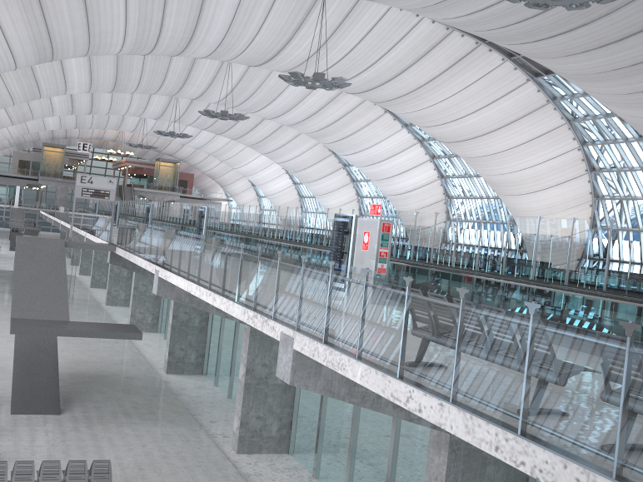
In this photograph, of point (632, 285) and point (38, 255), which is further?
point (38, 255)

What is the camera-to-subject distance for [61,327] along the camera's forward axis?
2053cm

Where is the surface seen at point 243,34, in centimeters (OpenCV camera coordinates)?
(-461, -1224, 4329)

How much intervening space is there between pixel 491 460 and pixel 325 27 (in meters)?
35.1

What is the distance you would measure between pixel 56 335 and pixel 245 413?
5.70 m

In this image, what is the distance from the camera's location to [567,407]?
18.1 feet

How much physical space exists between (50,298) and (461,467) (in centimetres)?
1543

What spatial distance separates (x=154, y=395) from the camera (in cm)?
2590

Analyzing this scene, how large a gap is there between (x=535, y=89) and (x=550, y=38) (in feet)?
44.8

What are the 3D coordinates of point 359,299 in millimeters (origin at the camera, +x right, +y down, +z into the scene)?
(439, 680, 8689)

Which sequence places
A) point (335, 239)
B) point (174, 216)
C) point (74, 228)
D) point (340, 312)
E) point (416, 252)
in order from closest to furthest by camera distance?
point (340, 312) < point (335, 239) < point (416, 252) < point (74, 228) < point (174, 216)

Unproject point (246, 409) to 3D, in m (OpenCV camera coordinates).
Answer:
(-2.11, 4.76, 20.84)

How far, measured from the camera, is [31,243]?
25.9m

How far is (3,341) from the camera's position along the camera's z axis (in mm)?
32029

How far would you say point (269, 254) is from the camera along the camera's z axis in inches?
460

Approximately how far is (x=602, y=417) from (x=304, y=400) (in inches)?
635

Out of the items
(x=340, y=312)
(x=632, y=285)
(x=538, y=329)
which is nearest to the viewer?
(x=538, y=329)

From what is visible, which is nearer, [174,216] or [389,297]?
[389,297]

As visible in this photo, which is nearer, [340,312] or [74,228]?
[340,312]

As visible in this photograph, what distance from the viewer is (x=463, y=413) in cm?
667

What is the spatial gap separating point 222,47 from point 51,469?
33795 mm

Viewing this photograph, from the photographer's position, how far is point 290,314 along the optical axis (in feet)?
34.9

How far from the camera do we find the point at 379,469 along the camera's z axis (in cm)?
1665
